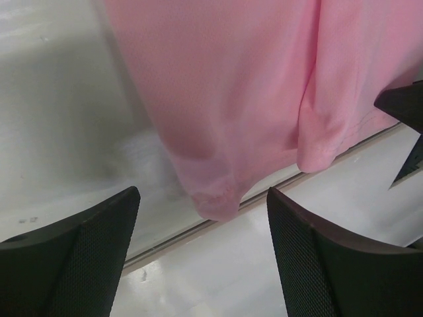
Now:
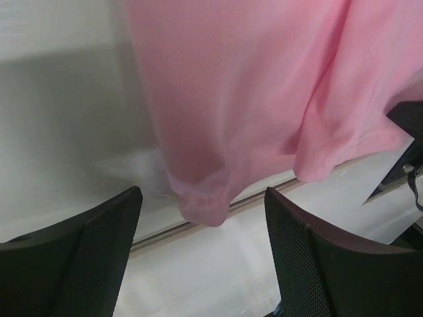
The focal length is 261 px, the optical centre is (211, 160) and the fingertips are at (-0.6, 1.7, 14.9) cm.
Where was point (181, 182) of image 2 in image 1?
[190, 183]
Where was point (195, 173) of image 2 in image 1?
[202, 174]
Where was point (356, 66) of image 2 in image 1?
[336, 61]
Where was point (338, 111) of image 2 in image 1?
[327, 104]
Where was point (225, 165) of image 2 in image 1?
[228, 164]
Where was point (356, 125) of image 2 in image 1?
[346, 116]
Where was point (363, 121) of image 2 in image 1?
[353, 111]
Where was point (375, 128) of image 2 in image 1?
[372, 111]
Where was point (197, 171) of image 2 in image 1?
[203, 172]
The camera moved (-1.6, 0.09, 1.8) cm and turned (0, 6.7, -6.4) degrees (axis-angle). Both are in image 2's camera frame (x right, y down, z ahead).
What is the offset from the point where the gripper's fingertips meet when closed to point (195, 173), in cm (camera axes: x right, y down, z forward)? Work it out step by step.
Match in image 1: (202, 174)
Lens distortion: small
Without the rotation = (202, 174) rotated by (0, -6.7, 6.4) degrees = (170, 171)
Parallax in x = 170 - 195 = -25 px
Pixels from centre = 170 - 211 = -41 px
Depth = (focal length * move right - pixels from centre * move ahead) / parallax = (261 * (-1.6) - (-41) * 1.8) / (-25) = (-417.6 - (-73.8)) / (-25) = -343.8 / (-25) = 13.8 cm
Right of the camera = (x - centre x) * depth / focal length = (195 - 211) * 13.8 / 261 = -0.8 cm
Down from the camera = (y - centre y) * depth / focal length = (173 - 160) * 13.8 / 261 = 0.7 cm
From the fingertips = (right, down, depth) - fingertips = (-0.8, 0.7, 13.8) - (-0.6, 1.7, 14.9) = (-0.2, -1.0, -1.1) cm
Between the fingers? maybe
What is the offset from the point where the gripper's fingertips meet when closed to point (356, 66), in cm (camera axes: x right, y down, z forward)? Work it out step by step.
Match in image 1: (336, 61)
Lens distortion: small
Without the rotation = (336, 61) rotated by (0, -6.7, 6.4) degrees = (310, 78)
Parallax in x = 310 - 356 = -46 px
Pixels from centre = 310 - 211 = 99 px
Depth = (focal length * move right - pixels from centre * move ahead) / parallax = (261 * (-1.6) - 99 * 1.8) / (-46) = (-417.6 - 178.2) / (-46) = -595.8 / (-46) = 13.0 cm
Right of the camera = (x - centre x) * depth / focal length = (356 - 211) * 13.0 / 261 = 7.2 cm
Down from the camera = (y - centre y) * depth / focal length = (66 - 160) * 13.0 / 261 = -4.7 cm
From the fingertips = (right, down, depth) - fingertips = (7.2, -4.7, 13.0) - (-0.6, 1.7, 14.9) = (7.8, -6.4, -1.9) cm
Between the fingers? no
